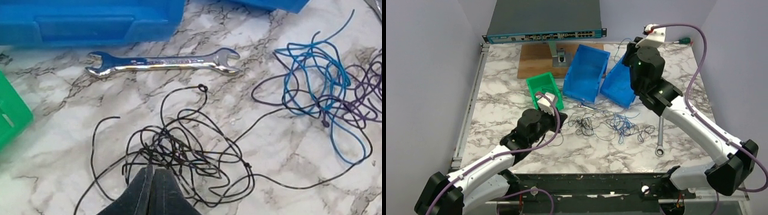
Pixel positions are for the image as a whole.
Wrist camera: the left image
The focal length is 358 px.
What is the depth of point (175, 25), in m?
0.293
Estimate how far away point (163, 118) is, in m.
0.310
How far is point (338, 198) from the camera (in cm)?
33.0
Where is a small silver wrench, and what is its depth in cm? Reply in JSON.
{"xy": [162, 62], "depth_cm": 32.7}
